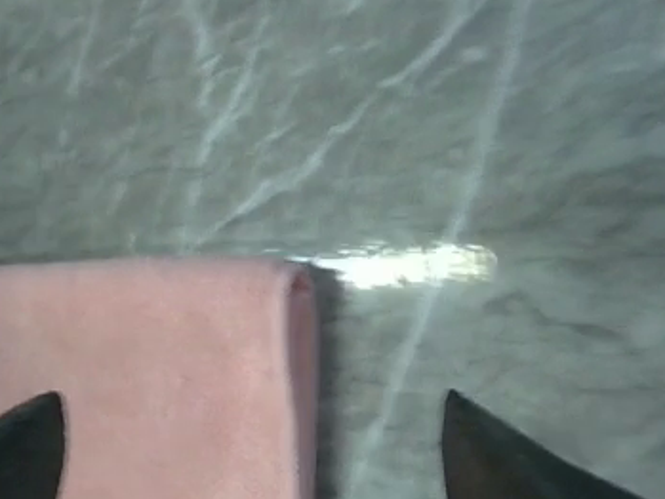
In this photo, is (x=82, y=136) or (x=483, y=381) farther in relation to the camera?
(x=82, y=136)

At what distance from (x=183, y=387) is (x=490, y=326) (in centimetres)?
11.1

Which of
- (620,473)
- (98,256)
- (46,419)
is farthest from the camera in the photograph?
(98,256)

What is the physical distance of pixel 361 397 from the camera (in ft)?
0.872

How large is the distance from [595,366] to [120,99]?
0.216 meters

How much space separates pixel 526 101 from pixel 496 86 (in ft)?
0.038

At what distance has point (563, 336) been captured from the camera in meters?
0.242

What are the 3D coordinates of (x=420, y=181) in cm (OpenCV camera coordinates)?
(3.0, -2.3, 26.5)

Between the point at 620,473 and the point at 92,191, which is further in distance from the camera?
the point at 92,191

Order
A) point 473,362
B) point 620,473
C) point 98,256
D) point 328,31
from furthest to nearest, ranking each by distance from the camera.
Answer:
1. point 98,256
2. point 328,31
3. point 473,362
4. point 620,473

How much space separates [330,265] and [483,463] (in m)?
0.159

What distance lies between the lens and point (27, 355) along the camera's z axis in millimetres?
301

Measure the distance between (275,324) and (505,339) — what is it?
77mm

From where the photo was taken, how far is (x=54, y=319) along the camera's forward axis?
0.296 m

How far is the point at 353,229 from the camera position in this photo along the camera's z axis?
273 millimetres

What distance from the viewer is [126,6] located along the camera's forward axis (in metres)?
0.323

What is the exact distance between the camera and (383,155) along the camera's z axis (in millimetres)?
271

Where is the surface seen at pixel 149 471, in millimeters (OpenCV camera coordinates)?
(-69, 84, 273)

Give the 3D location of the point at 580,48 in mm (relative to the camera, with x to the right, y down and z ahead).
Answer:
(78, -63, 249)

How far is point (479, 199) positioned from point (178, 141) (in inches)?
4.94

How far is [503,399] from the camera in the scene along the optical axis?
0.246 m

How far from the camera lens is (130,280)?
0.929ft

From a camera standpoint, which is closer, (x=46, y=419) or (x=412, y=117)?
(x=46, y=419)
